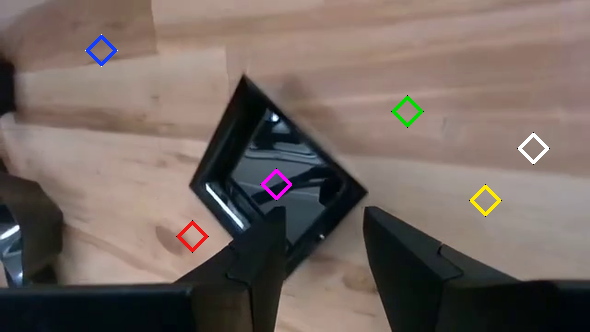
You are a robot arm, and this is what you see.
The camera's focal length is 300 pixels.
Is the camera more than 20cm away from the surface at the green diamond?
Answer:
Nope
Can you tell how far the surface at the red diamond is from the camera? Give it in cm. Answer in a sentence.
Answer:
The surface at the red diamond sits 17.7cm from the camera.
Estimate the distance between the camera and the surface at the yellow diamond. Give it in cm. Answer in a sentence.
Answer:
The z-distance from the camera to the surface at the yellow diamond is 9.3cm.
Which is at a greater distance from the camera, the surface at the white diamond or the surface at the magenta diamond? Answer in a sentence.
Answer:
Of the pair the surface at the white diamond and the surface at the magenta diamond, the one farther out is the surface at the magenta diamond.
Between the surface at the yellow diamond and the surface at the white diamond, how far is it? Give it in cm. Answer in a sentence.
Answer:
The actual distance between the surface at the white diamond and the surface at the yellow diamond is close to 2.0cm.
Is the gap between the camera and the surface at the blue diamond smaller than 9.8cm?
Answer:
Nope
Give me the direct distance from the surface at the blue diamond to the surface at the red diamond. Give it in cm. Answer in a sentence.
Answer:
The Euclidean distance from the surface at the blue diamond to the surface at the red diamond measures 13.0cm.
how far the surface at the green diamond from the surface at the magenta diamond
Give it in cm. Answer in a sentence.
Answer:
The vector from the surface at the green diamond to the surface at the magenta diamond has a length of 6.2cm.
